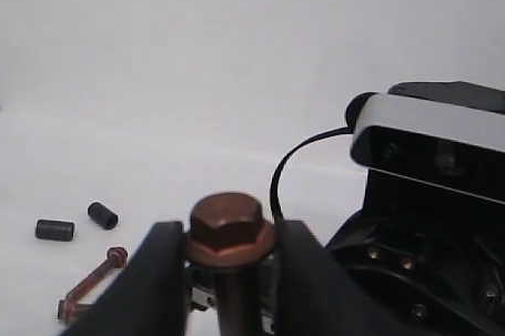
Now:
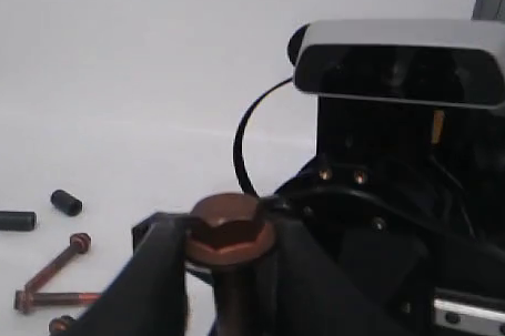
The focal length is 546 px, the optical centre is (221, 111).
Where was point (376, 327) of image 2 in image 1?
on the gripper
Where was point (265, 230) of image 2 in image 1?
on the gripper
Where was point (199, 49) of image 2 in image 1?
[234, 71]
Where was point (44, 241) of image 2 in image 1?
[83, 252]
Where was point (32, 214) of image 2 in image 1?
[71, 225]
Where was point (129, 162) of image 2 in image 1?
[161, 178]
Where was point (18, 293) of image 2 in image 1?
[61, 302]
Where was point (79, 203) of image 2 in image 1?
[115, 217]
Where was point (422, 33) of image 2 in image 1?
moved
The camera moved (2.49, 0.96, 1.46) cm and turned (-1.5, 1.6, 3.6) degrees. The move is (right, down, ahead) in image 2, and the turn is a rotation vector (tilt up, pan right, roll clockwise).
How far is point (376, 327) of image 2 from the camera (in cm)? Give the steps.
Match in image 1: it moves with the camera, so can't triangulate
Depth by eye ≈ 7.6 cm
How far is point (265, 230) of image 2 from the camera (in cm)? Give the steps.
Match in image 1: it moves with the camera, so can't triangulate
Depth by eye ≈ 11.4 cm
